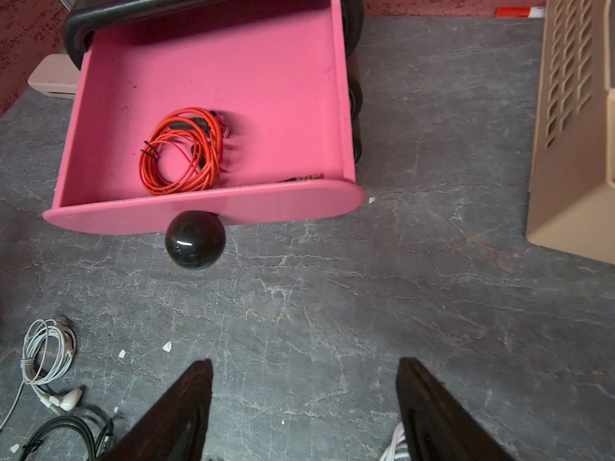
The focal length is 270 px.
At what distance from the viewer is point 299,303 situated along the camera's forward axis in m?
0.255

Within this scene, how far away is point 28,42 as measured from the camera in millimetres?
517

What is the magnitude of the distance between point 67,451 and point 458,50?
56.9 cm

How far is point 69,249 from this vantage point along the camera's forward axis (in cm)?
32.4

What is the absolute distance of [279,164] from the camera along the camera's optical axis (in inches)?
6.56

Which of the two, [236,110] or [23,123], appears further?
[23,123]

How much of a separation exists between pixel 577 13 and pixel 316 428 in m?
0.412

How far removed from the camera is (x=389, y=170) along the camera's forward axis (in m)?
0.291

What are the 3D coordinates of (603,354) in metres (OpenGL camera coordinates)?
(0.214, -0.083, -0.206)

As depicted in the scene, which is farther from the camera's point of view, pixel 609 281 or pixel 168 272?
pixel 168 272

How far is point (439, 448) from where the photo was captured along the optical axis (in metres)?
0.072

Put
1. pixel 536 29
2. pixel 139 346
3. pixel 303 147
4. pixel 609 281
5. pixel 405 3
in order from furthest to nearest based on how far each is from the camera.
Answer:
1. pixel 405 3
2. pixel 536 29
3. pixel 139 346
4. pixel 609 281
5. pixel 303 147

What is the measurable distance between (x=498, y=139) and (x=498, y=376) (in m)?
0.210

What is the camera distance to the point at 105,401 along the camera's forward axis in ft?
0.823

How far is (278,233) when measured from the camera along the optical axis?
0.285m

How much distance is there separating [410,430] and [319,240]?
7.63 inches

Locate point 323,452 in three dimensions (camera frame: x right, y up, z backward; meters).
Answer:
(0.011, -0.156, -0.211)

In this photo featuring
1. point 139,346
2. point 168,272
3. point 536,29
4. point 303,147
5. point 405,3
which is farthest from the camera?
point 405,3

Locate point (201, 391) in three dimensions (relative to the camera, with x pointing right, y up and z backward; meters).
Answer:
(-0.034, -0.048, -0.087)

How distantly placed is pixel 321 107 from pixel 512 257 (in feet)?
0.672

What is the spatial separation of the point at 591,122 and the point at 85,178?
0.333 meters

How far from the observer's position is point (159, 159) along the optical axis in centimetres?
18.0

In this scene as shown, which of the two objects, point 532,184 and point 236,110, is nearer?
point 236,110
